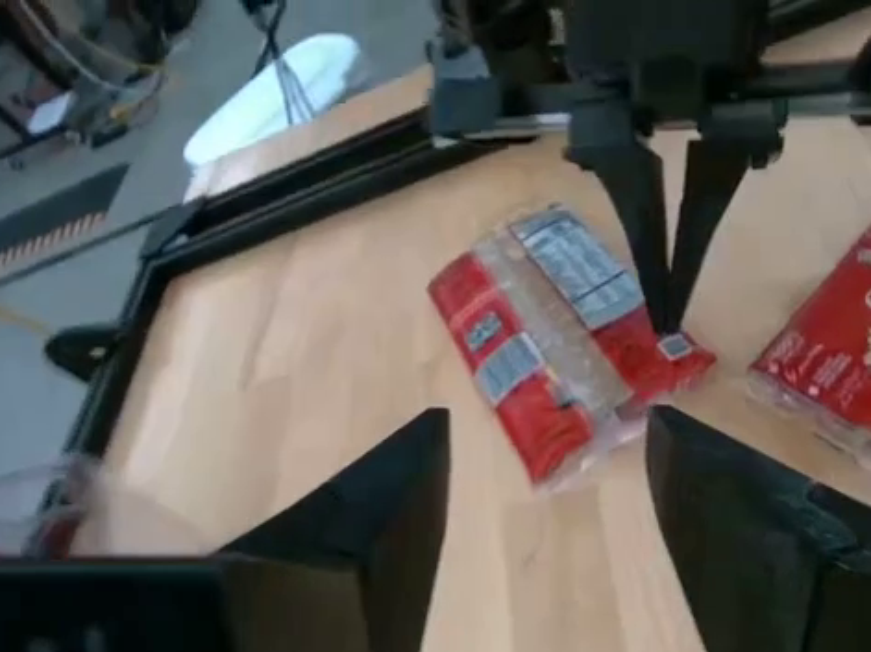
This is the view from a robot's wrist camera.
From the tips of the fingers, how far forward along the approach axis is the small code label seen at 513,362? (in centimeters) 20.0
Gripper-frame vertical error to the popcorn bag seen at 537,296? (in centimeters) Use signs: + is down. 3.9
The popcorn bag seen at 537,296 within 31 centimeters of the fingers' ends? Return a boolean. true
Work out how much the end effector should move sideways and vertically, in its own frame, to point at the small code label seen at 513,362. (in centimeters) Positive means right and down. (-0.3, 6.6)
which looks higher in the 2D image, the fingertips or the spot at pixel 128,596 the fingertips
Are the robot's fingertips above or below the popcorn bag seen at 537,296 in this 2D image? below
